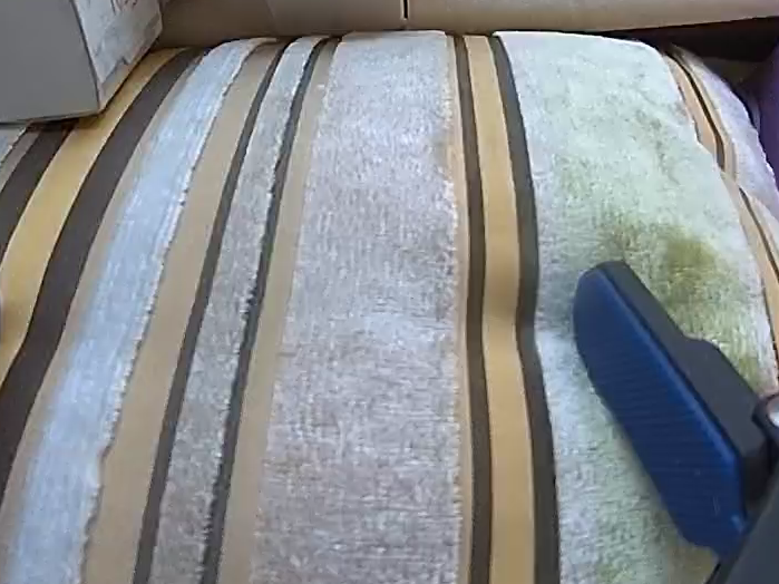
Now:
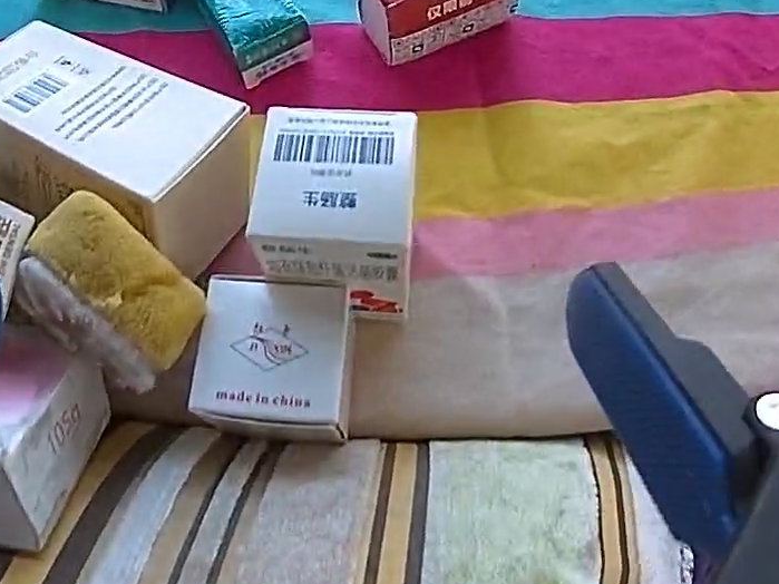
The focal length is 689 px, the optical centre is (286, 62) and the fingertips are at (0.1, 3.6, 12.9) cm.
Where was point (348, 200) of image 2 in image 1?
out of view
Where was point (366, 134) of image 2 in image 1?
out of view
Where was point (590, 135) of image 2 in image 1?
out of view
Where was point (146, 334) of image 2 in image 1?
out of view
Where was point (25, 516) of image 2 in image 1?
[87, 58]
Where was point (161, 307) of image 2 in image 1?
out of view
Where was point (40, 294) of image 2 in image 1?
out of view
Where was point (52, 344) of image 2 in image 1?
out of view
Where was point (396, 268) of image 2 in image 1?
out of view
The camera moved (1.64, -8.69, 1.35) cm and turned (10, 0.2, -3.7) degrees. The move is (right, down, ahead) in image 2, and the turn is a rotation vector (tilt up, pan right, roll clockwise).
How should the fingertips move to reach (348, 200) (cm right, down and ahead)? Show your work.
Match in image 1: out of view, so can't triangulate
Estimated depth ≈ 16.5 cm
Right of the camera = (x − centre x) × depth / focal length = (348 − 286) × 16.5 / 689 = 1.5 cm
Down from the camera = (y − centre y) × depth / focal length = (200 − 62) × 16.5 / 689 = 3.3 cm
From the fingertips = (right, down, depth) − fingertips = (1.5, 3.3, 16.5) − (0.1, 3.6, 12.9) = (1.4, -0.3, 3.6) cm
Between the fingers? no
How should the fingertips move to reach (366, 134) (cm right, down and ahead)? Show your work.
Match in image 1: out of view, so can't triangulate
Estimated depth ≈ 17.5 cm
Right of the camera = (x − centre x) × depth / focal length = (366 − 286) × 17.5 / 689 = 2.0 cm
Down from the camera = (y − centre y) × depth / focal length = (134 − 62) × 17.5 / 689 = 1.8 cm
From the fingertips = (right, down, depth) − fingertips = (2.0, 1.8, 17.5) − (0.1, 3.6, 12.9) = (1.9, -1.8, 4.6) cm
Between the fingers? no
